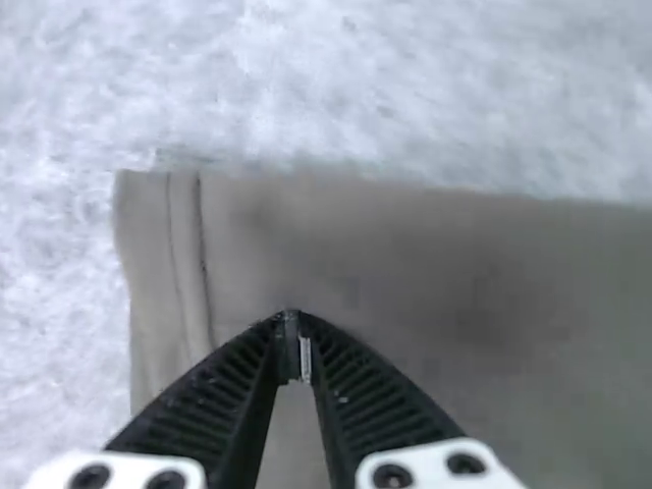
The actual distance between the point at (240, 246) and the point at (88, 282) is close to 1.8 inches.
Straight-line distance, the point at (384, 148) to the point at (588, 151): 2.0 inches.
The camera sees the point at (240, 246) at a depth of 4.6 inches.
The distance from the camera to the point at (623, 410) is 5.0 inches.
The point at (88, 282) appears at a camera distance of 5.0 inches.
The estimated depth of the point at (588, 151) from the camera is 4.7 inches.
The estimated depth of the point at (235, 140) from the camera is 4.6 inches.
